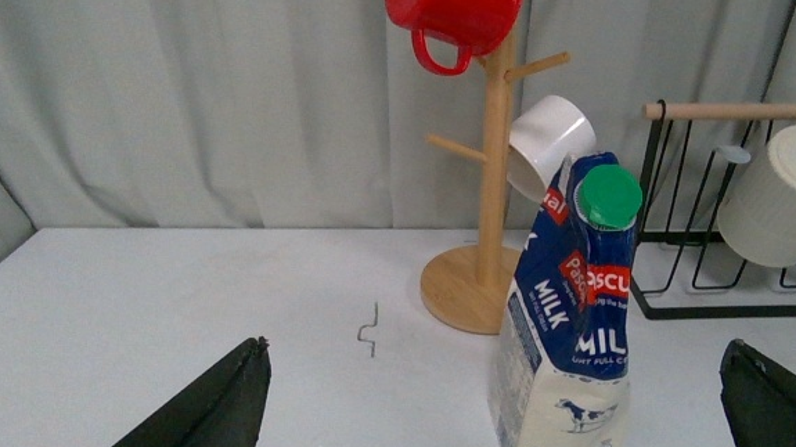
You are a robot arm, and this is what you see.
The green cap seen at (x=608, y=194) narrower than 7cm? Yes
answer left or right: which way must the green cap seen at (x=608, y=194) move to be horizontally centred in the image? Left
